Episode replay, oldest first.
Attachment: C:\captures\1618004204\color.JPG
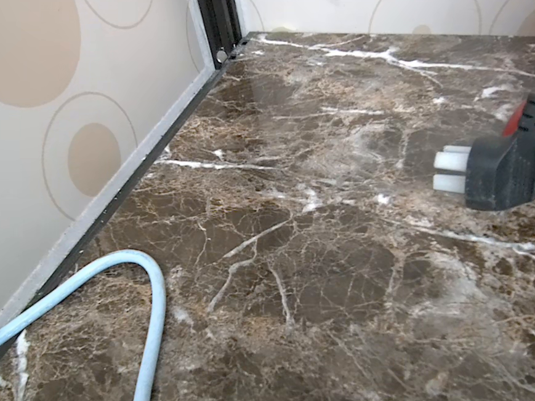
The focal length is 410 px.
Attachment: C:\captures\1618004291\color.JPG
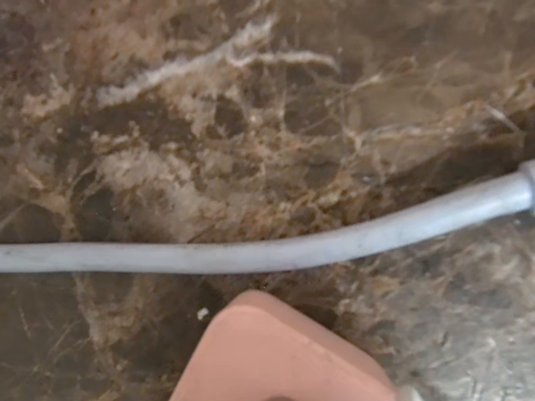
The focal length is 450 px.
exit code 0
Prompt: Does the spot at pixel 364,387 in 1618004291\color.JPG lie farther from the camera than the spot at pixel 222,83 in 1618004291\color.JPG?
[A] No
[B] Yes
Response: A

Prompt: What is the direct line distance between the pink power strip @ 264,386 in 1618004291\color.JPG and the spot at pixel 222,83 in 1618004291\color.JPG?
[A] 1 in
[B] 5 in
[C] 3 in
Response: C

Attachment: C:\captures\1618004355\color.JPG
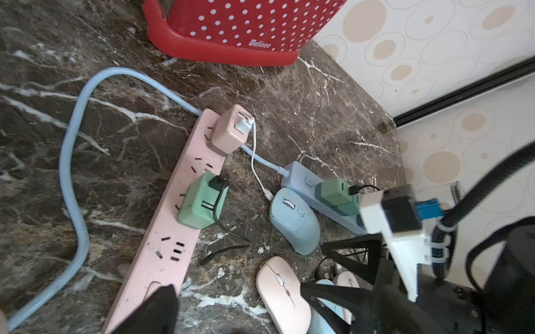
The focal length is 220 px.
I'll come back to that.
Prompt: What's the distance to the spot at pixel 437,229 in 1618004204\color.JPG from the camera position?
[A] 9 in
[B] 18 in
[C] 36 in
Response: A

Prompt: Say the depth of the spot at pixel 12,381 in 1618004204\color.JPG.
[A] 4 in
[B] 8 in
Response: B

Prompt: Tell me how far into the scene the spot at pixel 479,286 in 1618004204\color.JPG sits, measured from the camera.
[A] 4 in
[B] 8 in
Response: B

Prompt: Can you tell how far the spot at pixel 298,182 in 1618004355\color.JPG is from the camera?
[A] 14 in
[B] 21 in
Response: A

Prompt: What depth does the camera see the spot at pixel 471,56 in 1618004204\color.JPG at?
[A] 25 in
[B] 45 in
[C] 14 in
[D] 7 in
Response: C

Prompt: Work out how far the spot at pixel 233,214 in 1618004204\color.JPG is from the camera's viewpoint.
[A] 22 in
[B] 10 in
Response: B

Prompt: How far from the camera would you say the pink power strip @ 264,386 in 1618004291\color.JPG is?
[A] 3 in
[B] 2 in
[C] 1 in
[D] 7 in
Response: A

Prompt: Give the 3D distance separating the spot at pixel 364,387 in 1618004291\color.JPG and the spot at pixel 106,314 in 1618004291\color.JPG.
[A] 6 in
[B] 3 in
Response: B

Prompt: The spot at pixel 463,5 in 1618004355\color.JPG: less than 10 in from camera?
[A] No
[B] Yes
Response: A

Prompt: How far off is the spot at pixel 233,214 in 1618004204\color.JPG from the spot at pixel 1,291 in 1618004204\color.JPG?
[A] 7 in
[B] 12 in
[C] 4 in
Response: A

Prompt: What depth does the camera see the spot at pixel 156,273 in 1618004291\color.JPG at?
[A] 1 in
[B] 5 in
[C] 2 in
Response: B

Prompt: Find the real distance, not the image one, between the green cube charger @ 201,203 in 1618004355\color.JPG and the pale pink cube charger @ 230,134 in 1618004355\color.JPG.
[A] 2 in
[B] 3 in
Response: B

